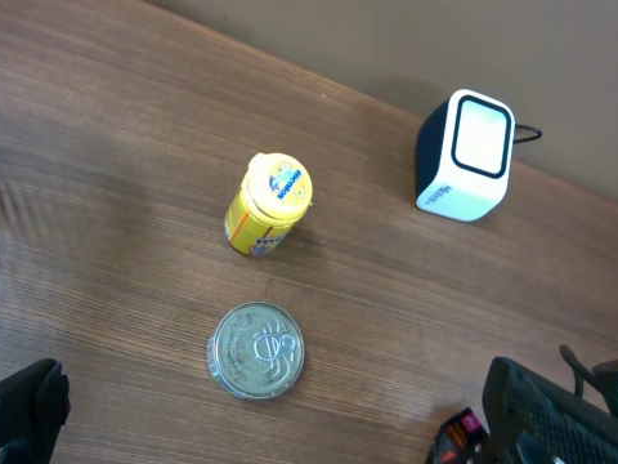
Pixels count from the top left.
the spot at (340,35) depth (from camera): 20 in
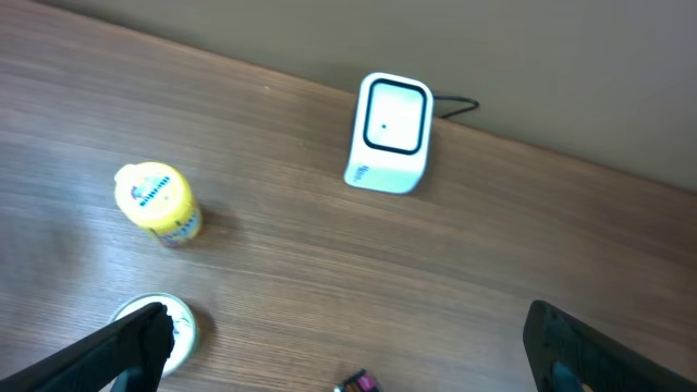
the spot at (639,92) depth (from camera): 17 in
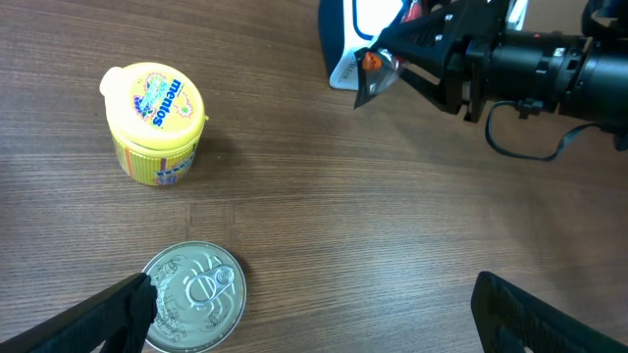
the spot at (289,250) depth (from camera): 12 in
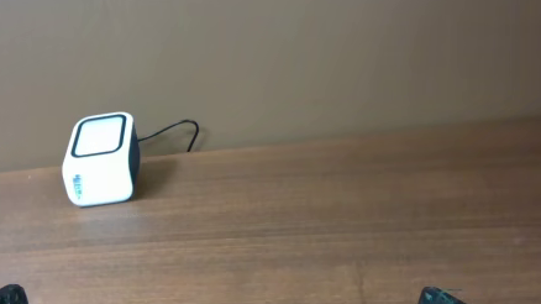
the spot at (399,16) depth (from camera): 23 in
